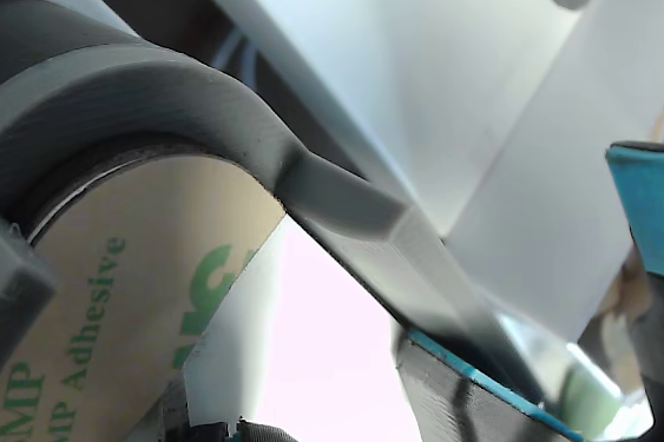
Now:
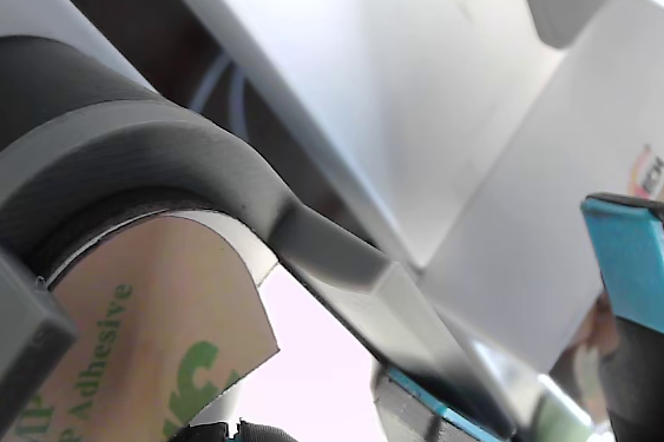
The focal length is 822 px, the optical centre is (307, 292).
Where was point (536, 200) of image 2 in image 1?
[556, 166]
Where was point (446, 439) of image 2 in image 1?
[475, 403]
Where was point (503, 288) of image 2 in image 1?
[526, 256]
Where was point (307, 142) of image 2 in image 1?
[318, 110]
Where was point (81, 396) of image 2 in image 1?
[75, 364]
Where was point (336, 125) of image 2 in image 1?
[348, 92]
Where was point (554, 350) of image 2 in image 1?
[582, 319]
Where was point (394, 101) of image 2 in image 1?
[406, 66]
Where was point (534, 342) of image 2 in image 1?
[561, 310]
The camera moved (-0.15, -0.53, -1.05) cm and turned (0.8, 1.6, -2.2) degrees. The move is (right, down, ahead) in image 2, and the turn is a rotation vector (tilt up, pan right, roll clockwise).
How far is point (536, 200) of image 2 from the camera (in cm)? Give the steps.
In image 1: (556, 166)
Lens distortion: too large to triangulate
Estimated depth ≈ 34.6 cm
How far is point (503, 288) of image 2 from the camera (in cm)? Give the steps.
In image 1: (526, 256)
Lens distortion: too large to triangulate
Estimated depth ≈ 34.1 cm
